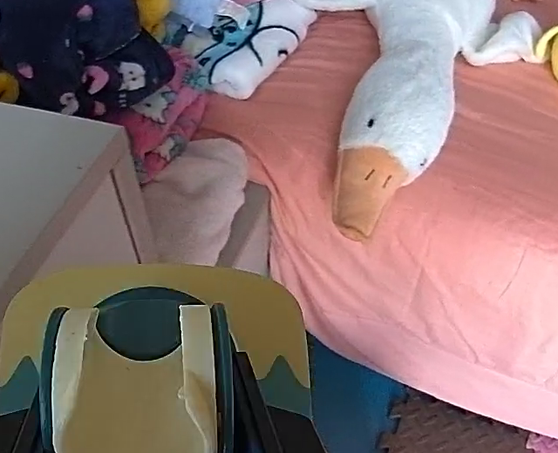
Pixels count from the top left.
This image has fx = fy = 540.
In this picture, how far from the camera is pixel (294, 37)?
32.1 inches.
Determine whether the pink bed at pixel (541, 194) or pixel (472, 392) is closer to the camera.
The pink bed at pixel (541, 194).
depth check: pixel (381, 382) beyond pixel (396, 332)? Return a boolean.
True
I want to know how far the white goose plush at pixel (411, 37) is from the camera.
28.7 inches.
